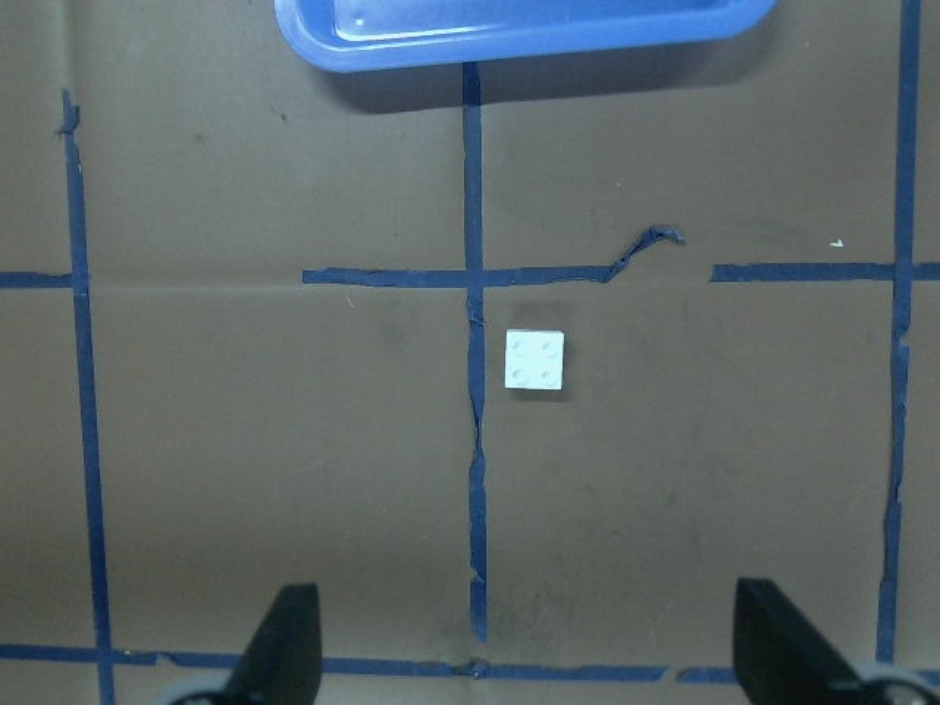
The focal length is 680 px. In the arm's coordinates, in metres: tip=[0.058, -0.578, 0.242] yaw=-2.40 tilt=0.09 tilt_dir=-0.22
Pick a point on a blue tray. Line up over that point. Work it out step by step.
Blue tray: at (341, 35)
Where the gripper would land: (515, 434)
Gap right in the image ≈ -0.094 m
Gap up in the image ≈ 0.229 m
Image right, in the arm's axes = (cos(yaw), sin(yaw)) = (cos(-2.40), sin(-2.40)) = (-0.737, -0.675)
Image up, in the arm's axes = (-sin(yaw), cos(yaw)) = (0.675, -0.737)
Move = gap right * image right + gap up * image up = -0.094 * (-0.737, -0.675) + 0.229 * (0.675, -0.737) = (0.224, -0.105) m
New position = tip + move = (0.058, -0.578) + (0.224, -0.105) = (0.282, -0.683) m
Length of the move = sqrt(0.224^2 + (-0.105)^2) = 0.247 m
Lined up already (within 0.02 m)? 0.247 >= 0.02, so no
